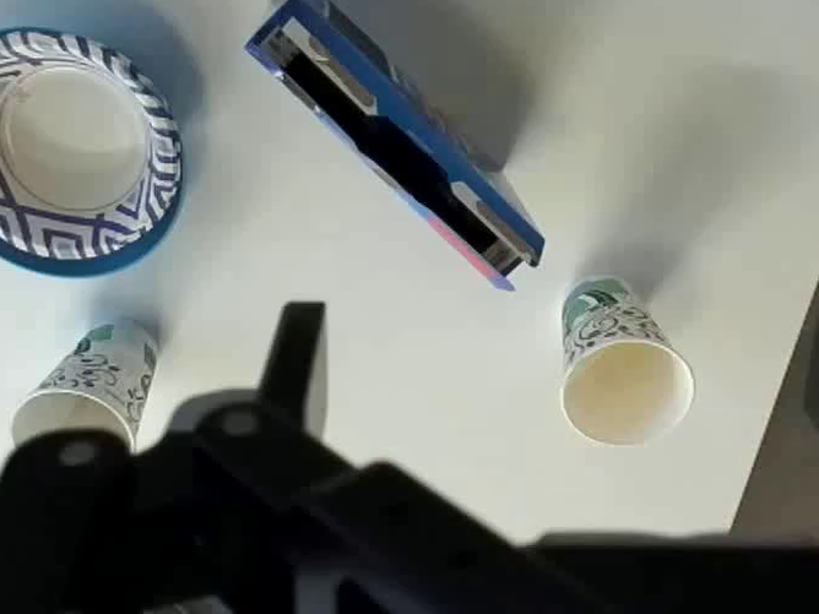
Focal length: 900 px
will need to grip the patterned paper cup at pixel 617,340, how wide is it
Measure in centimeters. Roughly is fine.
Roughly 8 centimeters.
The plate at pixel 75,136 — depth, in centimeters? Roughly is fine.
Maybe 61 centimeters.
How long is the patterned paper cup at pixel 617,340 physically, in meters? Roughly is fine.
About 0.12 meters, I think.
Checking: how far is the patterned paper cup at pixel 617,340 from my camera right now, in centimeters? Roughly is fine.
Maybe 61 centimeters.
